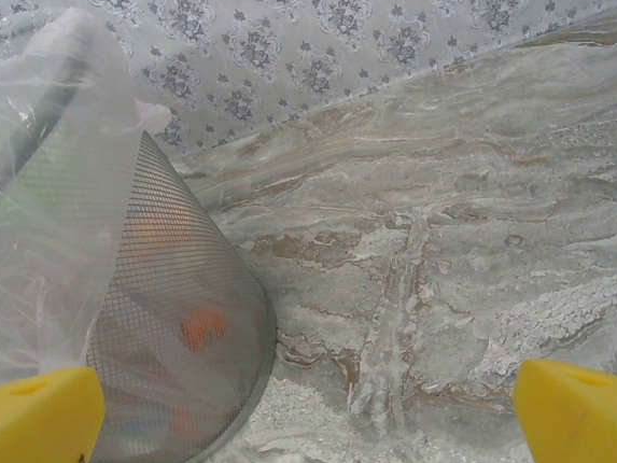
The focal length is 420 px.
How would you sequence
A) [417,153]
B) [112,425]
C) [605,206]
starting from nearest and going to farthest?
[112,425]
[605,206]
[417,153]

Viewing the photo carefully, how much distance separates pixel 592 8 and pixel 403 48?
0.227 meters

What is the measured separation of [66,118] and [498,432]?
31.6cm

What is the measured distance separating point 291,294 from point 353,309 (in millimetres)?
67

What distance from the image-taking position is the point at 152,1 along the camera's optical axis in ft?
1.528

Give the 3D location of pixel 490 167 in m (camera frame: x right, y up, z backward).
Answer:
(0.179, 0.063, -0.414)

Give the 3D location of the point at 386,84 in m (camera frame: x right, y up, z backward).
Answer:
(0.101, 0.192, -0.546)

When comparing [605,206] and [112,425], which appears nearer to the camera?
[112,425]

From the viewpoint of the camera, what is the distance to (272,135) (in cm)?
57.1

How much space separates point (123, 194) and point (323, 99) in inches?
16.66

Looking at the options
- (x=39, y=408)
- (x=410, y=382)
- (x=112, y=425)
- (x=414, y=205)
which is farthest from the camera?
(x=414, y=205)

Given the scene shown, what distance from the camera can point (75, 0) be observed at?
0.460 m

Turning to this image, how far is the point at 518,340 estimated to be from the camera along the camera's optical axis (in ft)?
1.035

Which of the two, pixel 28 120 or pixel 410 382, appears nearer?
pixel 28 120

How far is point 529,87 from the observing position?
1.494 feet

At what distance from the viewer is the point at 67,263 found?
0.539ft

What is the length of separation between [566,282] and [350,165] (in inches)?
9.79

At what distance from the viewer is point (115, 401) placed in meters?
0.243

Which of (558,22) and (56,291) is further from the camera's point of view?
(558,22)

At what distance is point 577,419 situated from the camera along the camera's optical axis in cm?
7.5

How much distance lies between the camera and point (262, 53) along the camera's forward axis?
0.522m

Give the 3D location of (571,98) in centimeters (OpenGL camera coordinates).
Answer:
(26.9, 13.6, -42.7)

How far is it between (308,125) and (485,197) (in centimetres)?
25.5
